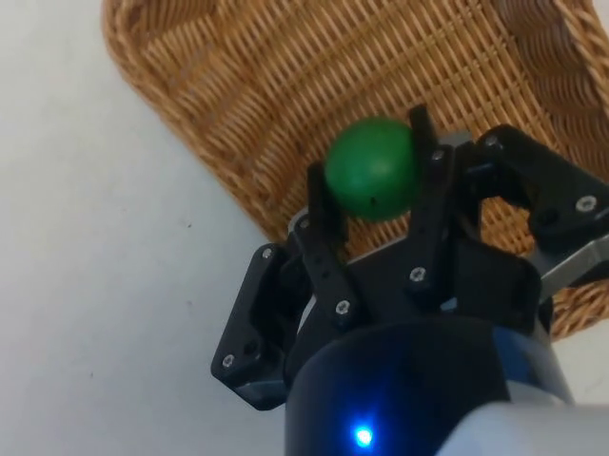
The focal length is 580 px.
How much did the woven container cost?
I can't tell its price from the photo.
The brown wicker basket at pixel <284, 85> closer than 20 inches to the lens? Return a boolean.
true
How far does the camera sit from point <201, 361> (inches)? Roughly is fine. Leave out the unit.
18
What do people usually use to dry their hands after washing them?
A towel
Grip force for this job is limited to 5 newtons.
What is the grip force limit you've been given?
5 newtons
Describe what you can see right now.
My black gripper is holding a round green object over a brown wicker basket on a pale surface.
